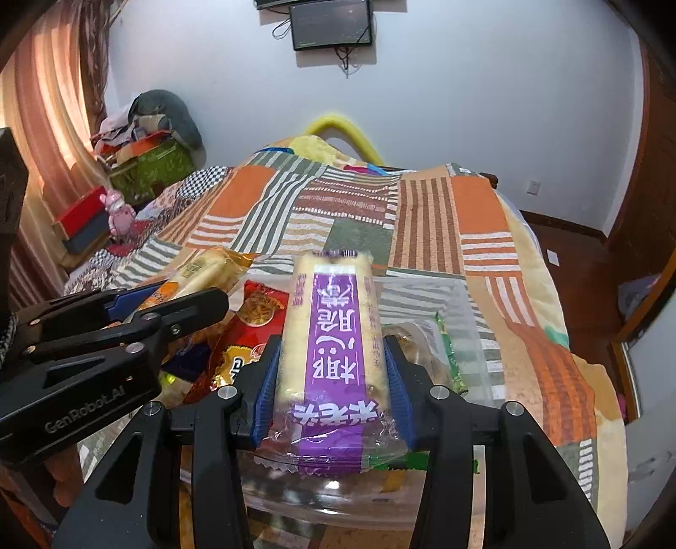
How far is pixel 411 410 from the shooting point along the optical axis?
0.071 meters

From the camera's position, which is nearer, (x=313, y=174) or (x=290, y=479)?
(x=290, y=479)

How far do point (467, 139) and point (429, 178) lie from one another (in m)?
0.966

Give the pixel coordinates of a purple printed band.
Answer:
(333, 338)

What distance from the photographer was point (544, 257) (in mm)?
1113

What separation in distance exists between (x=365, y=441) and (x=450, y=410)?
3.1cm

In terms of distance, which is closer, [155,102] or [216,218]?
[216,218]

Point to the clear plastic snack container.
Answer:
(472,320)

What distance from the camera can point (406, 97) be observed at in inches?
42.33

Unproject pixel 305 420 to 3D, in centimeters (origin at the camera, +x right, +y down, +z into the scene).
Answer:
(-0.8, 4.7, 7.9)

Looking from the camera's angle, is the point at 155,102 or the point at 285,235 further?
the point at 155,102

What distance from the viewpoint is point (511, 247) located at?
1.211 ft

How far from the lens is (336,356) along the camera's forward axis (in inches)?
3.88

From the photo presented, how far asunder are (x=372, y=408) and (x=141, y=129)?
189.9 cm

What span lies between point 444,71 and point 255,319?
145.9 cm

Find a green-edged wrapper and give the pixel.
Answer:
(450,359)

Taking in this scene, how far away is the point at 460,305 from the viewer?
16.2 cm

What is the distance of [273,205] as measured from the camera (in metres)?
0.521

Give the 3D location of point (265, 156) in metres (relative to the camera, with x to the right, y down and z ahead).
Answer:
(-0.182, -0.345, 0.656)

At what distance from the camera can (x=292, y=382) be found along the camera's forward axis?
0.294ft
